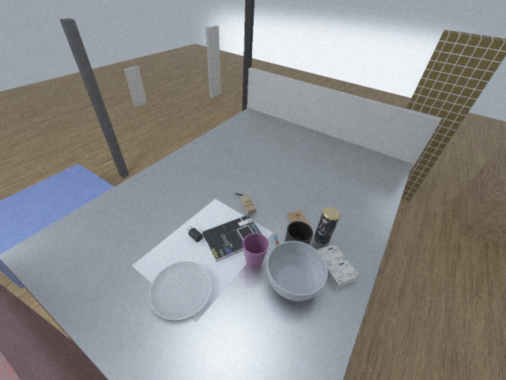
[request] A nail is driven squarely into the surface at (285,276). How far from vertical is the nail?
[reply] About 0°
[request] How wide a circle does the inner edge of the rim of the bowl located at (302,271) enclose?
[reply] About 15.9 cm
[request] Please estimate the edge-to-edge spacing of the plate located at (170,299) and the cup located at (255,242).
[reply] About 11.1 cm
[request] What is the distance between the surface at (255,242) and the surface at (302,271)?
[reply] About 16.6 cm
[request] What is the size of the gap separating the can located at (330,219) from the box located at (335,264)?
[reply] About 1.8 cm
